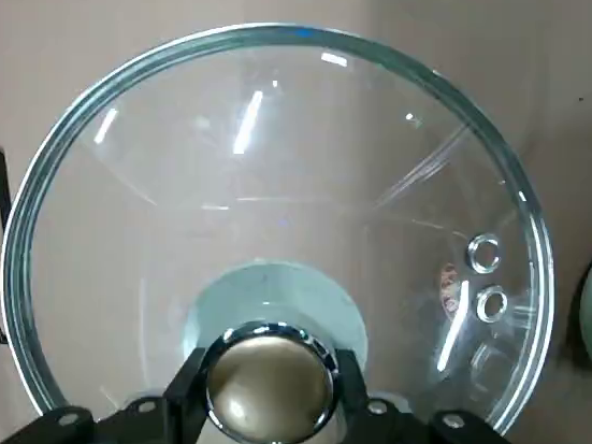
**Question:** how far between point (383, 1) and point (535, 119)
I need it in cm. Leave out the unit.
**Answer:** 16.7

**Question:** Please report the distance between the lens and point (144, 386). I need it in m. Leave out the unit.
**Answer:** 0.388

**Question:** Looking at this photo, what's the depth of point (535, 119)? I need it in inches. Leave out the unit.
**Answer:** 14.3

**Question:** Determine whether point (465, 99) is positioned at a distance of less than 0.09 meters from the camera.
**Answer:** no

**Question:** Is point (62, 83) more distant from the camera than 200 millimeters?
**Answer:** yes

